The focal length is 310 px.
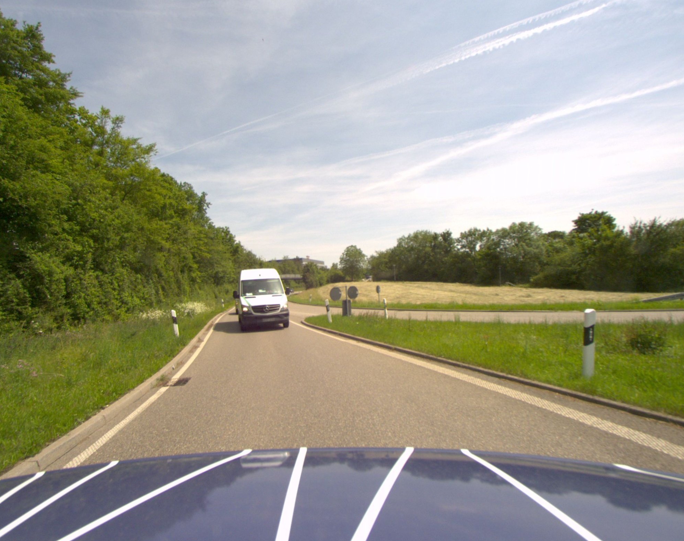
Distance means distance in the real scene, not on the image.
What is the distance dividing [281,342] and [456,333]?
5.70 m

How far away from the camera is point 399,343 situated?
8001mm

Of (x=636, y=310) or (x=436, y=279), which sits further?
(x=436, y=279)

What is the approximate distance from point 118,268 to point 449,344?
17.8 m

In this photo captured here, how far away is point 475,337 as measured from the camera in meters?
9.96

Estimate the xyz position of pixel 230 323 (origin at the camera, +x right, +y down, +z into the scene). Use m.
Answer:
(-6.17, 2.92, 16.45)

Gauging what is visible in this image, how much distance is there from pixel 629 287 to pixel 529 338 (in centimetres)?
3778

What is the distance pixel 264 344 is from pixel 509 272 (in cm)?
5198

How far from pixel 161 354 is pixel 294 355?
3.22m

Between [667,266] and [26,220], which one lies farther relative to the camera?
[667,266]

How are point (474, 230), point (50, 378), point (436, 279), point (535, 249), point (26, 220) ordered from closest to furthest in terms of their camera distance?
point (50, 378), point (26, 220), point (535, 249), point (474, 230), point (436, 279)

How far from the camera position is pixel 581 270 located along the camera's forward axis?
4111 centimetres

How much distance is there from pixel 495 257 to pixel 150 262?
50.1m

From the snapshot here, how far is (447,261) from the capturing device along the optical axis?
6737 centimetres

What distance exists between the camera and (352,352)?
26.0 ft

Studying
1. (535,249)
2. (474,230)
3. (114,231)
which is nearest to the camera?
(114,231)

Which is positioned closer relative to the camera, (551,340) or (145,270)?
(551,340)

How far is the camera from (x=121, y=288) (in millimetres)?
16266

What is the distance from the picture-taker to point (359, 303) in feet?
87.8

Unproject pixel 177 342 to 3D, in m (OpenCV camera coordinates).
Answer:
(-4.54, 1.97, 8.02)

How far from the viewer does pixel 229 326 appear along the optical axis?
14875 mm

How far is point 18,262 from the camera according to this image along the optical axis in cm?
1070

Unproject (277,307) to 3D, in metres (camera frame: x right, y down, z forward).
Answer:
(-2.53, 1.43, 11.80)
